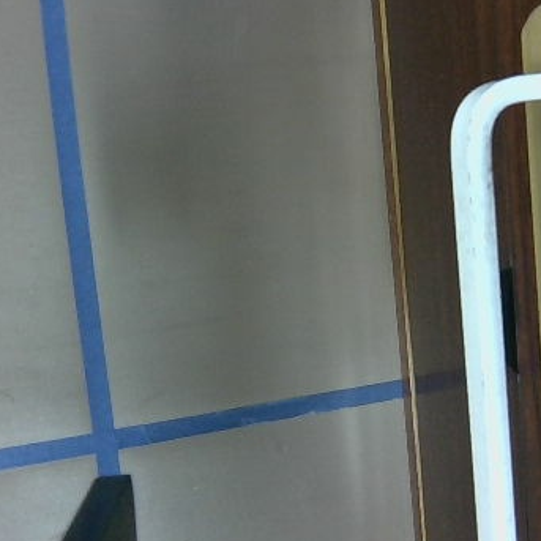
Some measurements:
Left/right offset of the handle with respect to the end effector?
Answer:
Right by 1.5 inches
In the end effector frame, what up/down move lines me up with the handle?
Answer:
Up by 3.3 inches
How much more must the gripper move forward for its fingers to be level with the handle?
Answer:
2.2 inches
